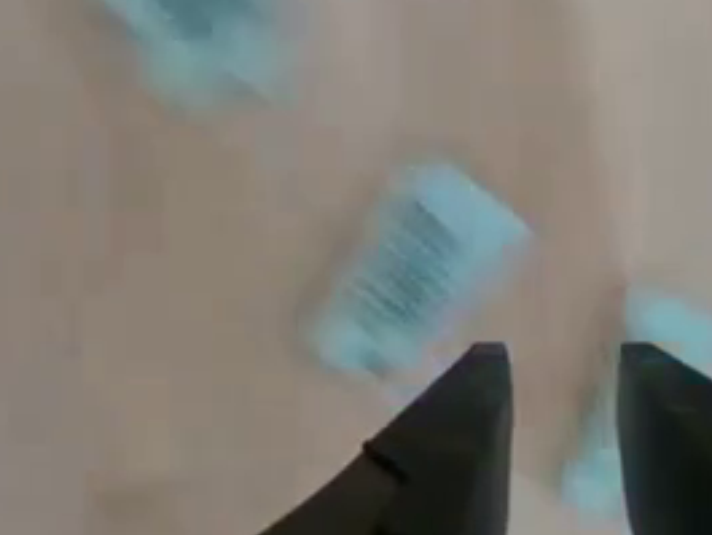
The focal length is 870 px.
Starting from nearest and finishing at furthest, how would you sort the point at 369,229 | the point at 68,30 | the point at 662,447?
the point at 662,447
the point at 68,30
the point at 369,229

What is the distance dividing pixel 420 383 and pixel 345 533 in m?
0.163

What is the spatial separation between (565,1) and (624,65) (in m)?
0.023

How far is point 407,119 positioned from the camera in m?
0.209

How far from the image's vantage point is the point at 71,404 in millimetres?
213

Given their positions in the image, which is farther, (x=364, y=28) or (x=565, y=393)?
(x=565, y=393)

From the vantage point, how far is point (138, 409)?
0.216 meters

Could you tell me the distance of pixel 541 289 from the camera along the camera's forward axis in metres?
0.230

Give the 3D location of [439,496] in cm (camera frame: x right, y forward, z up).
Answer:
(0.7, 6.7, -1.7)

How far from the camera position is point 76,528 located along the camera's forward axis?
0.217 m

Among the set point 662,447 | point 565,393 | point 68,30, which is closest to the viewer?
point 662,447

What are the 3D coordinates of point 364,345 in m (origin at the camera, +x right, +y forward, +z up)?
(0.003, 0.224, -0.020)

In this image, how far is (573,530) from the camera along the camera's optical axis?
0.253m

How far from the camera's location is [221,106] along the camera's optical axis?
0.199 m

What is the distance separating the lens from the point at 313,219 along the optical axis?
0.692 ft

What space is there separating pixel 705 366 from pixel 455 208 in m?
0.094

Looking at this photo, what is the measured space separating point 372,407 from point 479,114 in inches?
3.11

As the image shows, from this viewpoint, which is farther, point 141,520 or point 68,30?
point 141,520

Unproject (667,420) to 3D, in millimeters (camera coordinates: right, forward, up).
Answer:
(30, 81, -15)

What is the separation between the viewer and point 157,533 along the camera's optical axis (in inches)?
8.72

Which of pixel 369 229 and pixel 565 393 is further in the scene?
pixel 565 393

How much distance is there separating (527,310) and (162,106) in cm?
10.5

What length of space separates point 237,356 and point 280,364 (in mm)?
11
